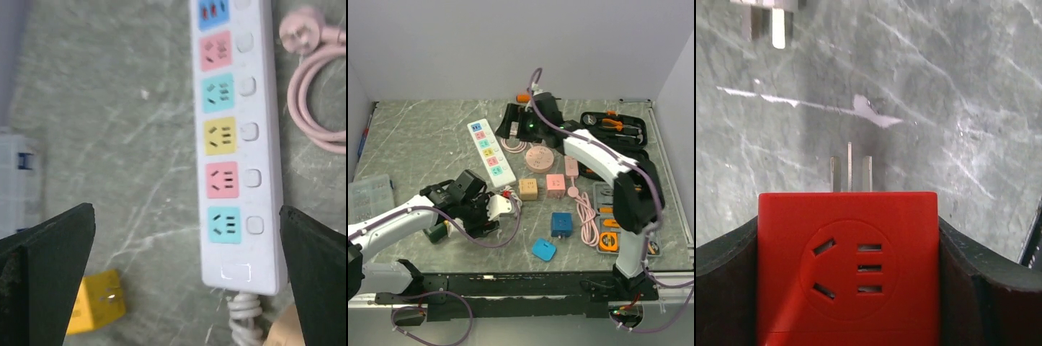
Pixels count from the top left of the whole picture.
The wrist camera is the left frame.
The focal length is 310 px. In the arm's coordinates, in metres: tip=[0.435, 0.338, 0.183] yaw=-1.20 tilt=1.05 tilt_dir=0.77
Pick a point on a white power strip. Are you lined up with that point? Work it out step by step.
White power strip: pixel (233, 144)
Spot straight below the gripper: (295, 199)
Error right in the image ≈ -0.048 m
Error up in the image ≈ 0.051 m
Image right, in the arm's axes = (cos(yaw), sin(yaw)) = (cos(-1.20), sin(-1.20)) = (0.362, -0.932)
Image up, in the arm's axes = (-sin(yaw), cos(yaw)) = (0.932, 0.362)
Move = error right × image right + error up × image up = -0.048 × (0.362, -0.932) + 0.051 × (0.932, 0.362) = (0.030, 0.063) m
New position = tip + move = (0.435, 0.338) + (0.030, 0.063) = (0.465, 0.401) m
Distance to move = √(0.030² + 0.063²) = 0.070 m
Lined up (within 0.02 m)? 0.070 ≥ 0.02, so no
